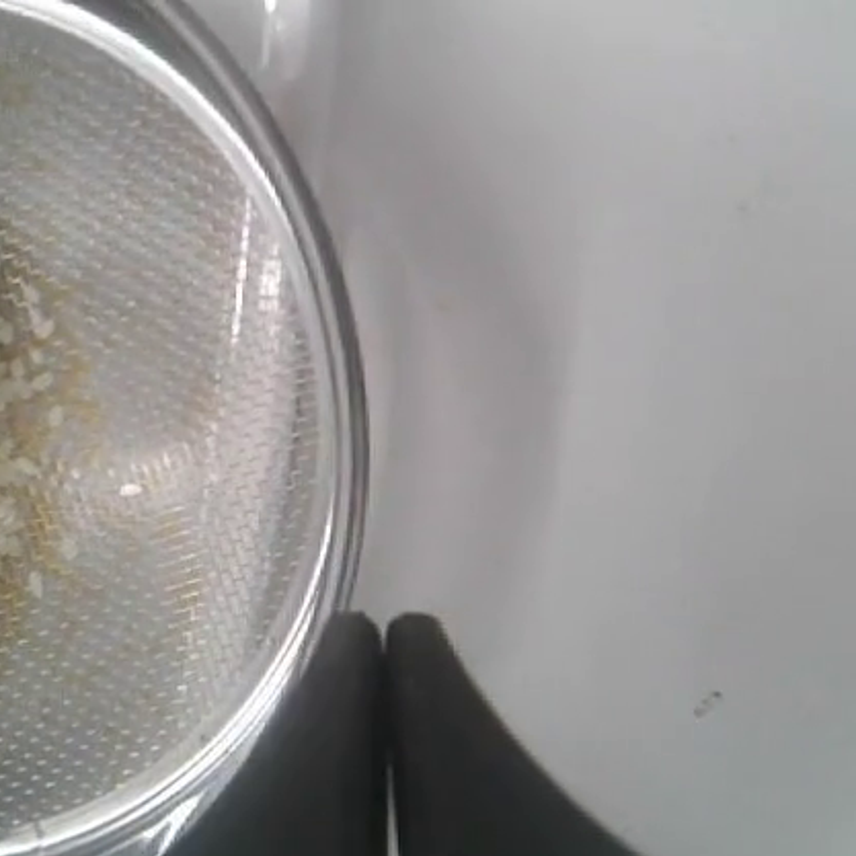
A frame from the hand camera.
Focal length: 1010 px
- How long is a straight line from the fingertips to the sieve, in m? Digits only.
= 0.148
